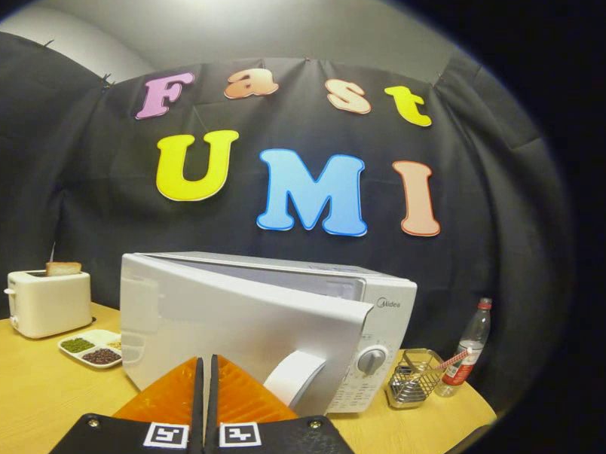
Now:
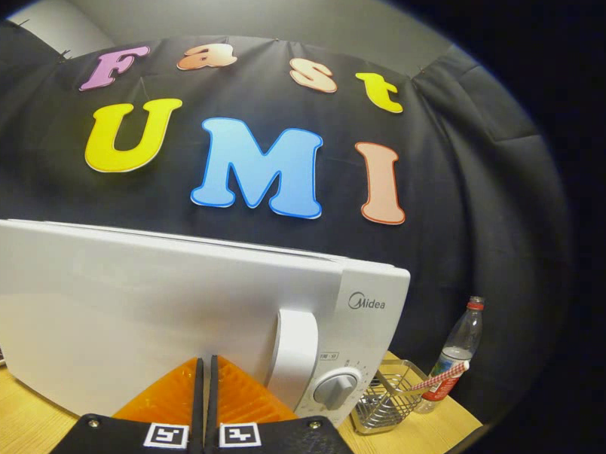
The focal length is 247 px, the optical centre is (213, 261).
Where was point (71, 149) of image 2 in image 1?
[140, 177]
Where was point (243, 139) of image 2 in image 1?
[297, 168]
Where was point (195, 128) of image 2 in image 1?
[253, 158]
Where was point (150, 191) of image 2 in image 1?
[220, 217]
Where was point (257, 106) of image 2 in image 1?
[304, 134]
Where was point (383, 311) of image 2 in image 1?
[397, 310]
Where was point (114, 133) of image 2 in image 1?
[181, 164]
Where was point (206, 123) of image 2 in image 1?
[263, 155]
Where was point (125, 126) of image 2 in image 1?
[190, 156]
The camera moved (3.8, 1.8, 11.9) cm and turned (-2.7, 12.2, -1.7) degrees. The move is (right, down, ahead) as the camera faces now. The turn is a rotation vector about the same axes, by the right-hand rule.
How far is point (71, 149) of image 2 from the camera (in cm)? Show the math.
Same point in image 1: (140, 177)
Lens distortion: too large to triangulate
Depth by eye ≈ 62.5 cm
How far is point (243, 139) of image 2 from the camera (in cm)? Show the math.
Same point in image 1: (297, 168)
Lens distortion: too large to triangulate
Depth by eye ≈ 58.4 cm
